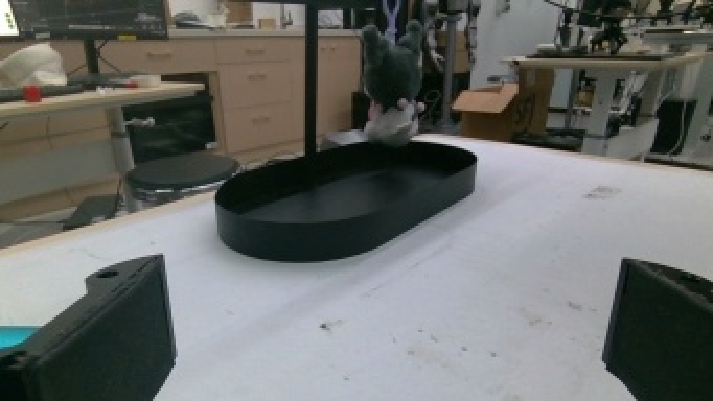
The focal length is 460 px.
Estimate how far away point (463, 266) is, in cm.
31.2
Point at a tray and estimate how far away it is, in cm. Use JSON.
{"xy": [316, 207], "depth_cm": 41.8}
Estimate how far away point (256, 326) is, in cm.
25.1
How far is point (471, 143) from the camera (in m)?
0.667
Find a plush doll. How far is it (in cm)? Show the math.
Location: (394, 74)
Opposite edges: (392, 42), (392, 145)
Size in pixels = 145 - 42 = 103 px
Actual size ≈ 10.3 cm
Depth = focal length · actual size / size in pixels = 460 · 10.3 / 103 = 46.0 cm
